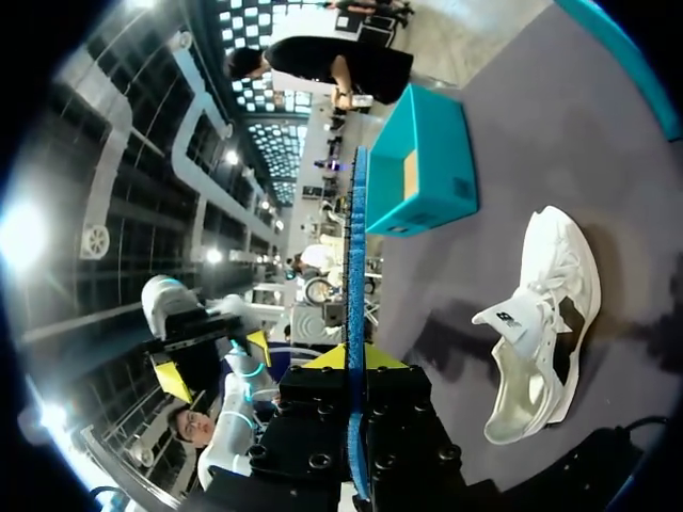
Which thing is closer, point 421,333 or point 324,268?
point 421,333

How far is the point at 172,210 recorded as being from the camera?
155.77 inches

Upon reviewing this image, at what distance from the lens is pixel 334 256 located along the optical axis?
8.679ft

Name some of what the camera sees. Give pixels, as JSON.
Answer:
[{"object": "insole", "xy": [356, 289]}]

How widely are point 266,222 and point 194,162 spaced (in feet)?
10.894

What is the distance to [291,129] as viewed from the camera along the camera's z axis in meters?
6.209

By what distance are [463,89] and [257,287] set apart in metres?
7.424

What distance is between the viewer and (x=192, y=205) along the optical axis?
473.1 cm

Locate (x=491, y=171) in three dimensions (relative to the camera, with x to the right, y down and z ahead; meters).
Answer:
(0.257, -0.174, 0.347)

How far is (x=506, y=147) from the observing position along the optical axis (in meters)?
0.301

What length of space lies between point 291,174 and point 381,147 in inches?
289.11

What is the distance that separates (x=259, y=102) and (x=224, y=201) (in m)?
3.306

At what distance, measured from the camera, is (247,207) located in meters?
7.017

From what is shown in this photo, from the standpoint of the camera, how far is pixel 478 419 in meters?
0.301

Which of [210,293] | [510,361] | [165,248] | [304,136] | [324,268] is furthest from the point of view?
[304,136]

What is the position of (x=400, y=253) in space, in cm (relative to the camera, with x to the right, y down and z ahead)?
(15.4, -3.1, 76.7)

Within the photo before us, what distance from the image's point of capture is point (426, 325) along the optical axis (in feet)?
1.843

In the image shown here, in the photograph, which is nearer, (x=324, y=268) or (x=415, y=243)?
(x=415, y=243)
